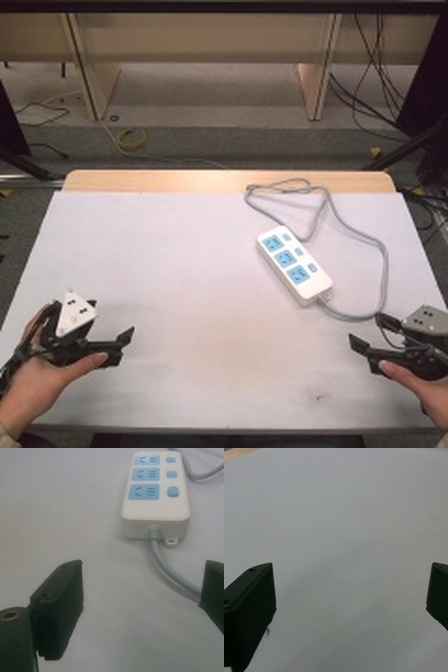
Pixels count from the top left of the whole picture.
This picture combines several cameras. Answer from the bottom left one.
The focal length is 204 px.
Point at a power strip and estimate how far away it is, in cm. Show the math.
Position in the image: (156, 492)
Endpoints: (126, 489), (187, 502)
Size in pixels = √((187 - 126)² + (502 - 489)²) = 62 px
True size ≈ 7.1 cm
Depth = focal length × true size / size in pixels = 204 × 7.1 / 62 = 23.4 cm
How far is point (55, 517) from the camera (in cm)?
26.0
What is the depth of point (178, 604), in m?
0.171
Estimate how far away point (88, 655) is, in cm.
14.9
